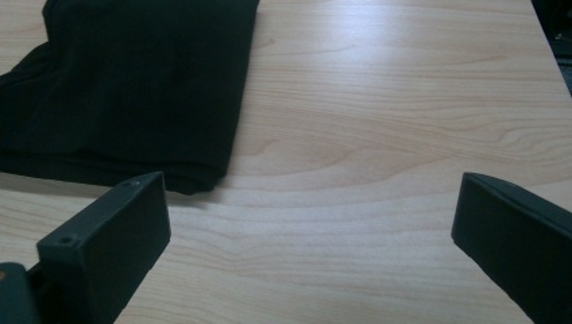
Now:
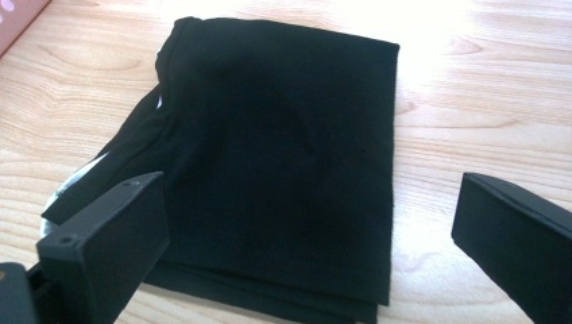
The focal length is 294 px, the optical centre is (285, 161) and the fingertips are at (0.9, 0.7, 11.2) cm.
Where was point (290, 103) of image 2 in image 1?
[158, 35]
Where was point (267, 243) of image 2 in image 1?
[126, 132]
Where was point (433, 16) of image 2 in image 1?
out of view
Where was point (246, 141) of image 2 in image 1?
[117, 64]
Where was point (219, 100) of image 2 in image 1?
[95, 34]
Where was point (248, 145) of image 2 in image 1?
[120, 67]
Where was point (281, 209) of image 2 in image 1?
[141, 110]
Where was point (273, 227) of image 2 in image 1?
[132, 121]
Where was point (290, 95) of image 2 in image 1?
[159, 29]
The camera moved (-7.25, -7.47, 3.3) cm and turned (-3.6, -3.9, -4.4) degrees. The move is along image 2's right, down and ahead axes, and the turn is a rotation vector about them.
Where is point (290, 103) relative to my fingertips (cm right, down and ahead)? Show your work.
Match in image 1: (158, 35)
Lens distortion: small
Without the rotation = (158, 35) rotated by (3.6, 3.9, 4.4) degrees = (188, 7)
Shift in x = 188 − 290 = -102 px
Pixels from centre = 188 − 285 = -97 px
Depth = (focal length × move right − pixels from centre × move ahead) ÷ shift = (294 × (-7.25) − (-97) × 3.3) ÷ (-102) = (-2131.5 − (-320.1)) ÷ (-102) = -1811.4 ÷ (-102) = 17.8 cm
Right of the camera = (x − centre x) × depth ÷ focal length = (290 − 285) × 17.8 ÷ 294 = 0.3 cm
Down from the camera = (y − centre y) × depth ÷ focal length = (103 − 161) × 17.8 ÷ 294 = -3.5 cm
From the fingertips = (right, down, depth) − fingertips = (0.3, -3.5, 17.8) − (0.9, 0.7, 11.2) = (-0.6, -4.2, 6.6) cm
Would the fingertips close on that exact spot? no
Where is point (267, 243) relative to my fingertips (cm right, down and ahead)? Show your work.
Match in image 1: (126, 132)
Lens distortion: small
Without the rotation = (126, 132) rotated by (3.6, 3.9, 4.4) degrees = (153, 103)
Shift in y = 103 − 243 = -140 px
Pixels from centre = 103 − 161 = -58 px
Depth = (focal length × move down − pixels from centre × move ahead) ÷ shift = (294 × (-7.47) − (-58) × 3.3) ÷ (-140) = (-2196.18 − (-191.4)) ÷ (-140) = -2004.78 ÷ (-140) = 14.3 cm
Right of the camera = (x − centre x) × depth ÷ focal length = (267 − 285) × 14.3 ÷ 294 = -0.9 cm
Down from the camera = (y − centre y) × depth ÷ focal length = (243 − 161) × 14.3 ÷ 294 = 4.0 cm
From the fingertips = (right, down, depth) − fingertips = (-0.9, 4.0, 14.3) − (0.9, 0.7, 11.2) = (-1.8, 3.3, 3.1) cm
Would the fingertips close on that exact spot? no
